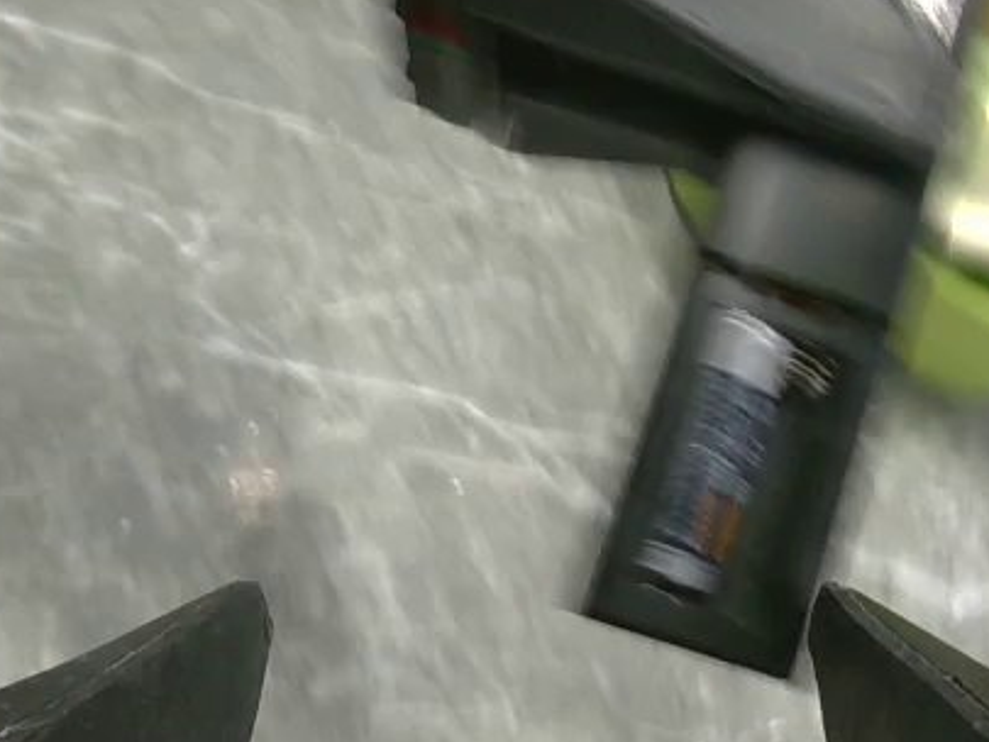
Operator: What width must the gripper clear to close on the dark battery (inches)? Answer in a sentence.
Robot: The dark battery measures 0.5 inches across.
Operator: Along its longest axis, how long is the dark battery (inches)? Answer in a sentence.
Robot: End to end, the dark battery spans about 1.8 inches.
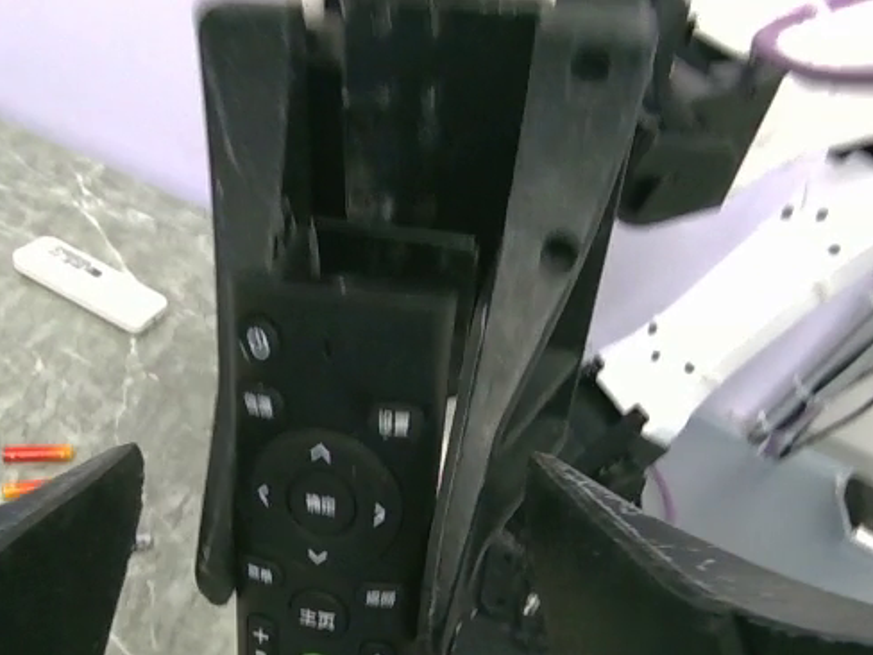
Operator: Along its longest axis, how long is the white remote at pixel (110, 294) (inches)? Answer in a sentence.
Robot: End to end, the white remote at pixel (110, 294) spans about 5.3 inches.
